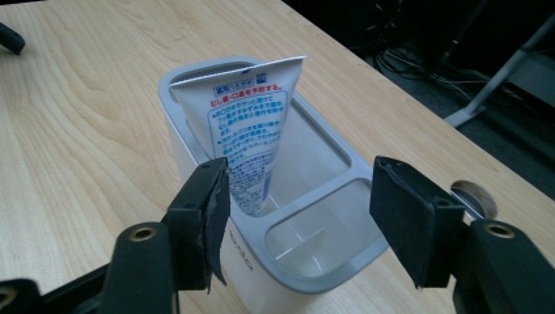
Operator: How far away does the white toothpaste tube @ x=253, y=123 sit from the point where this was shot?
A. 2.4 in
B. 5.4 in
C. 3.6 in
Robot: B.
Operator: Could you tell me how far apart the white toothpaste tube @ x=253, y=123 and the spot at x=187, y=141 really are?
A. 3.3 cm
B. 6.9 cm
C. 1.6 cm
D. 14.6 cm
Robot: A.
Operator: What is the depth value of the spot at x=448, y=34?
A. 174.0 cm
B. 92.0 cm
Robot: A.
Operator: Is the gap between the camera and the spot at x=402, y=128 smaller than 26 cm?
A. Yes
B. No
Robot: B.
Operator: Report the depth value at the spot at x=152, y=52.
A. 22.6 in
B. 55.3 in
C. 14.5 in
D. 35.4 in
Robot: C.
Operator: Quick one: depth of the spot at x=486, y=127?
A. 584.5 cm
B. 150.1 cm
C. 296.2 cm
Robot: B.
